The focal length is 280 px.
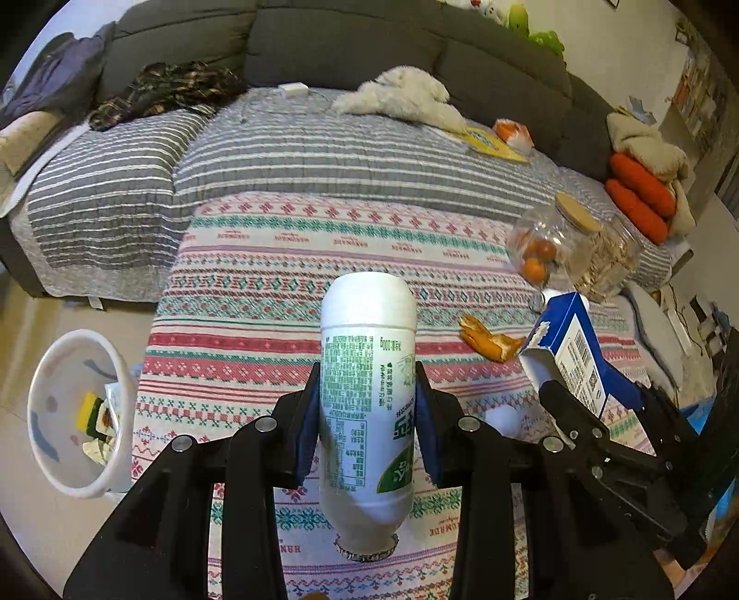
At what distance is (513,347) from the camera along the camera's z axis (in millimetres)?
274

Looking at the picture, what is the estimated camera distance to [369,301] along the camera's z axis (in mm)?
106

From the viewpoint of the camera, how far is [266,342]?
0.240 metres

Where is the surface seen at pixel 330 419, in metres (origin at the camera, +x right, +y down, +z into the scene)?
(-0.014, 0.043, 0.096)

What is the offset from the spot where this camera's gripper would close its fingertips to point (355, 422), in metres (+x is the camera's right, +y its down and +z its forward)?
(-0.005, 0.007, -0.038)

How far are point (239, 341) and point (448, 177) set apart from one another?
378mm

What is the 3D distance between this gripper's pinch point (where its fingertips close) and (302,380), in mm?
117

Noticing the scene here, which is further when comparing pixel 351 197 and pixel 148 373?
pixel 351 197

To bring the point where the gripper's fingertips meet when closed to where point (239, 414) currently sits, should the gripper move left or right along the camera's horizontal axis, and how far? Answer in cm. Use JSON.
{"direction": "left", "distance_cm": 10.3}

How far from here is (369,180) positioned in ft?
1.268

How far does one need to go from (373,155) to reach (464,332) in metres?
0.287

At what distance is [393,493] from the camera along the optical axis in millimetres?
89

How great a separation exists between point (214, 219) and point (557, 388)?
379 millimetres

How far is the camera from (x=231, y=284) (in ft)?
0.870

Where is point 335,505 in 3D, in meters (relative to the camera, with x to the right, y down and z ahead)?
(-0.013, 0.078, 0.088)

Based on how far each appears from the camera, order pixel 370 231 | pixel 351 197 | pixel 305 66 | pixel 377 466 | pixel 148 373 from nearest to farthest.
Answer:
pixel 377 466, pixel 148 373, pixel 370 231, pixel 351 197, pixel 305 66

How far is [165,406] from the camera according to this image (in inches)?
7.12

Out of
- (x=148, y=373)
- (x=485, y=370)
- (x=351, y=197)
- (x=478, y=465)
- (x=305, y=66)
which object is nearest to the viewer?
(x=478, y=465)

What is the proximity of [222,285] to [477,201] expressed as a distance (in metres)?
0.396

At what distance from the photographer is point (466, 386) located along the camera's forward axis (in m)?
0.258

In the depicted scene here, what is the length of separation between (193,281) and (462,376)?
0.293 m

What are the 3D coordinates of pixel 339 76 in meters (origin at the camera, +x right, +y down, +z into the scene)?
(-0.083, -0.621, 0.604)

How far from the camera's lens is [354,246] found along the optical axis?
13.09 inches

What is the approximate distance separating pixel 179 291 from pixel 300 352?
0.481 ft

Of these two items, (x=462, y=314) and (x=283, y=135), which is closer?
(x=462, y=314)

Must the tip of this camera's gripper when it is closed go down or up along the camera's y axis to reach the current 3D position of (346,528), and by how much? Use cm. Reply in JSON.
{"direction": "down", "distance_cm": 5.4}

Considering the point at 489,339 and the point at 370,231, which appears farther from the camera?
the point at 370,231
